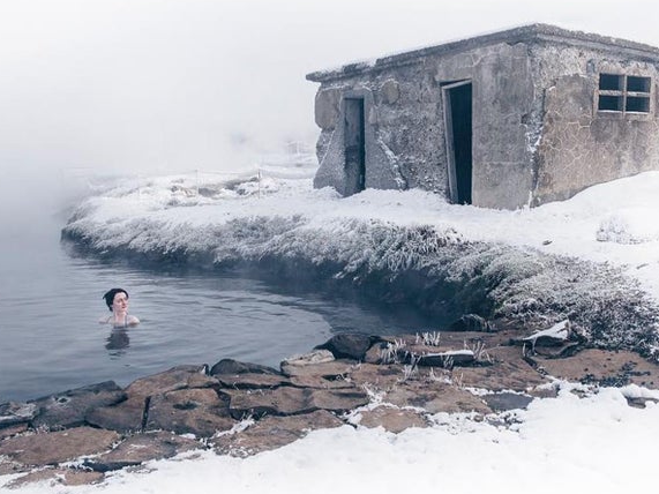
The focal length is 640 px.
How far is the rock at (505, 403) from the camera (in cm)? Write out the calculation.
Opposite edges: (486, 403), (533, 399)
Real span ≈ 36.8 cm
Span in the image = √((533 − 486)² + (403 − 399)²) = 47 px
Depth = focal length × real span / span in the image = 640 × 36.8 / 47 = 501.1 cm
